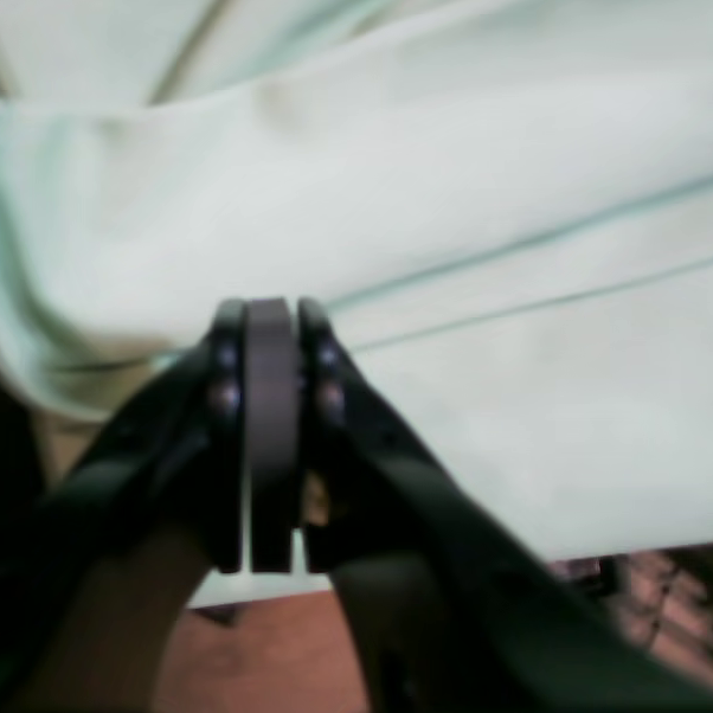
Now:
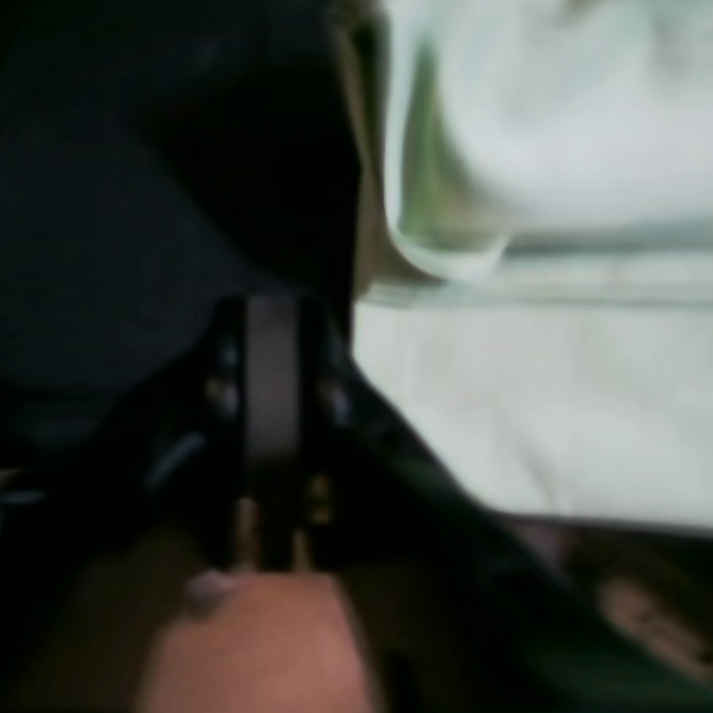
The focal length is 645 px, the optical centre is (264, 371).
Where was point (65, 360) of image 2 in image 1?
out of view
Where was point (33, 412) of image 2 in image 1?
out of view
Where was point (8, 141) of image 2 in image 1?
out of view
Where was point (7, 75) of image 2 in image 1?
out of view
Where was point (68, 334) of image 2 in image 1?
out of view
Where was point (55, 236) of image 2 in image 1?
out of view
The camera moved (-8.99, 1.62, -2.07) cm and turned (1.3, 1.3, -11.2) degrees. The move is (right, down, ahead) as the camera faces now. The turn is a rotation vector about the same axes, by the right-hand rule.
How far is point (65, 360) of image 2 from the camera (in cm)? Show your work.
Match in image 1: out of view, so can't triangulate
Estimated depth ≈ 21.2 cm
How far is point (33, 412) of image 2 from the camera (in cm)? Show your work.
Match in image 1: out of view, so can't triangulate
Estimated depth ≈ 21.3 cm
